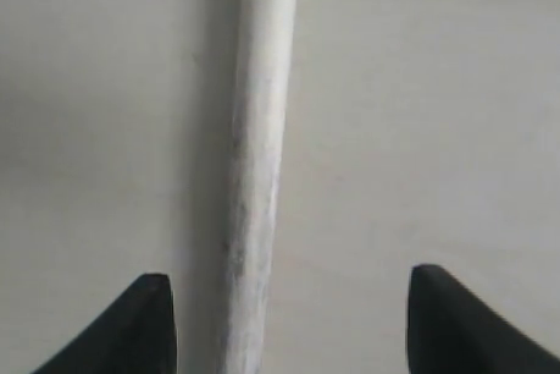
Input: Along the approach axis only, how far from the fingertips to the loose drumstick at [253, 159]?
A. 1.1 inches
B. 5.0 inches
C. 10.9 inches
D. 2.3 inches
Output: D
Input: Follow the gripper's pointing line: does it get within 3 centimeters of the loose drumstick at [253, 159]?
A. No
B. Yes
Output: B
